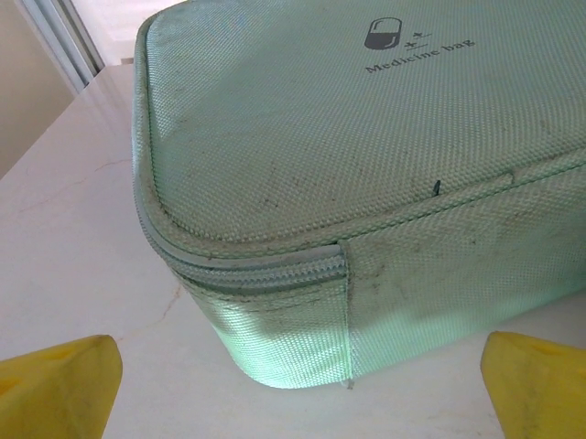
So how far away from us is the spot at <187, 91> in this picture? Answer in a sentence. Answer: The spot at <187, 91> lies at roughly 152 millimetres from the camera.
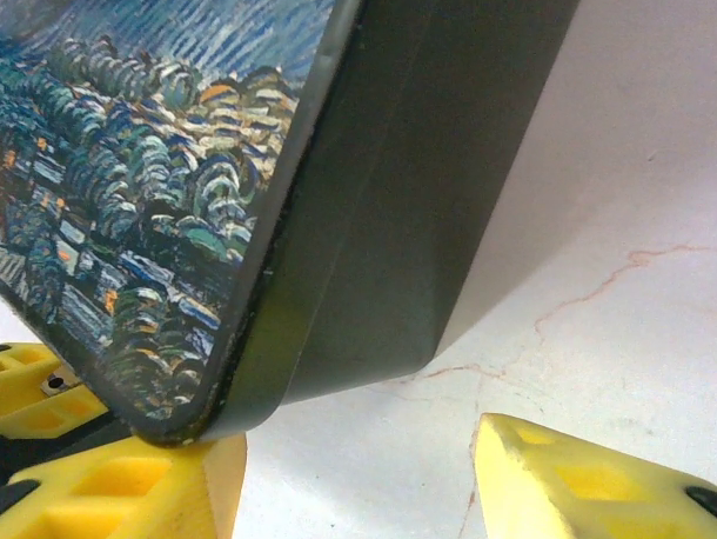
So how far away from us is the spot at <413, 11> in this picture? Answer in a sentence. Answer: The spot at <413, 11> lies at roughly 62 millimetres from the camera.
